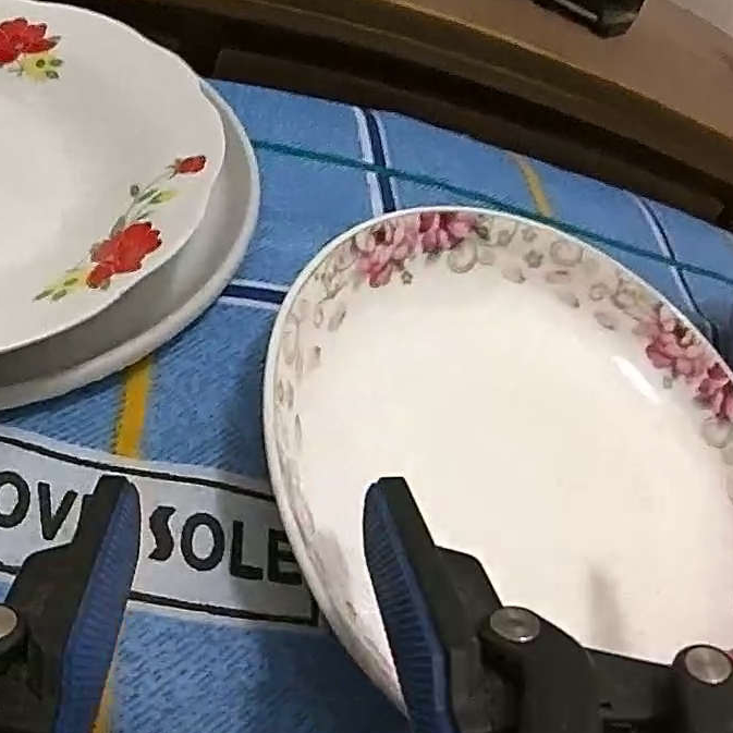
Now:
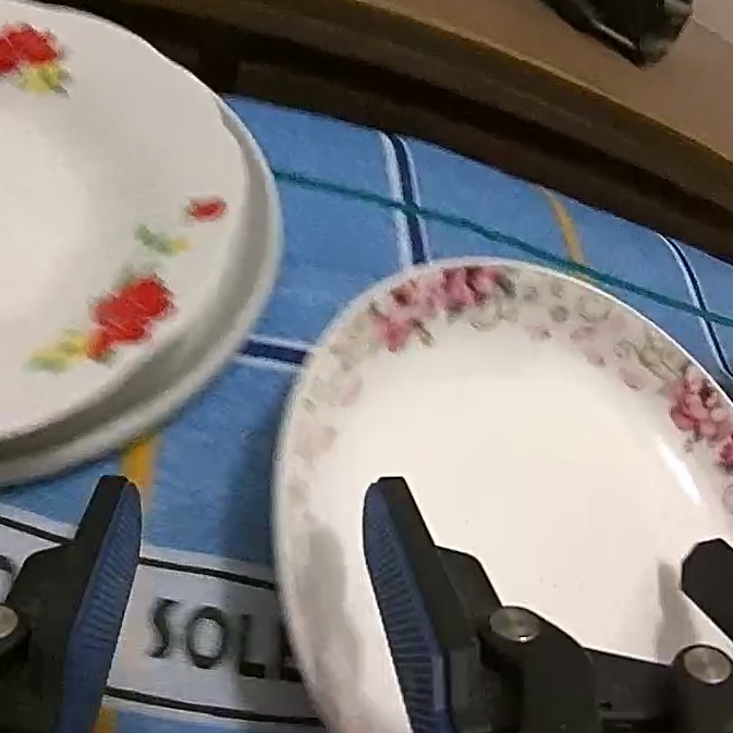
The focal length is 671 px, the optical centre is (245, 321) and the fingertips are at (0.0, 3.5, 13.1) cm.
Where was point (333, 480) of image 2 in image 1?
[314, 397]
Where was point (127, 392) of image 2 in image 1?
[125, 318]
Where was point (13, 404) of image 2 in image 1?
[21, 327]
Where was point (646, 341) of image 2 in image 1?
[618, 284]
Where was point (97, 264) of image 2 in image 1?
[92, 214]
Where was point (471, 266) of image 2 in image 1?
[445, 212]
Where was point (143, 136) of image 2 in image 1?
[131, 109]
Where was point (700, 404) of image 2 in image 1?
[675, 342]
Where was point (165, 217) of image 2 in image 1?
[153, 173]
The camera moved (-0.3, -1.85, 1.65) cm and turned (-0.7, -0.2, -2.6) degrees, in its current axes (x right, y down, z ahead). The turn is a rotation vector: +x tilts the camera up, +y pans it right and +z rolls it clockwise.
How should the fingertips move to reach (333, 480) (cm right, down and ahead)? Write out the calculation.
Same point in image 1: (314, 397)
Lens distortion: small
Corrected for the turn = (314, 397) rotated by (0.7, 0.2, 2.6) degrees = (313, 392)
Disparity in y = 392 - 480 = -88 px
Pixels from centre = 392 - 321 = 71 px
Depth = (focal length × move down - pixels from centre × move ahead) / disparity = (671 × (-1.85) - 71 × 1.65) / (-88) = (-1241.35 - 117.15) / (-88) = -1358.5 / (-88) = 15.4 cm
Right of the camera = (x - centre x) × depth / focal length = (333 - 245) × 15.4 / 671 = 2.0 cm
Down from the camera = (y - centre y) × depth / focal length = (480 - 321) × 15.4 / 671 = 3.6 cm
Offset = (right, down, depth) - fingertips = (2.0, 3.6, 15.4) - (0.0, 3.5, 13.1) = (2.0, 0.1, 2.3) cm
Between the fingers? no
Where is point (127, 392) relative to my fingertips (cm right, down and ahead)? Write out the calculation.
Same point in image 1: (125, 318)
Lens distortion: small
Corrected for the turn = (125, 318) rotated by (0.7, 0.2, 2.6) degrees = (128, 304)
Disparity in y = 304 - 392 = -88 px
Pixels from centre = 304 - 321 = -17 px
Depth = (focal length × move down - pixels from centre × move ahead) / disparity = (671 × (-1.85) - (-17) × 1.65) / (-88) = (-1241.35 - (-28.05)) / (-88) = -1213.3 / (-88) = 13.8 cm
Right of the camera = (x - centre x) × depth / focal length = (127 - 245) × 13.8 / 671 = -2.4 cm
Down from the camera = (y - centre y) × depth / focal length = (392 - 321) × 13.8 / 671 = 1.5 cm
Offset = (right, down, depth) - fingertips = (-2.4, 1.5, 13.8) - (0.0, 3.5, 13.1) = (-2.4, -2.0, 0.7) cm
Between the fingers? maybe
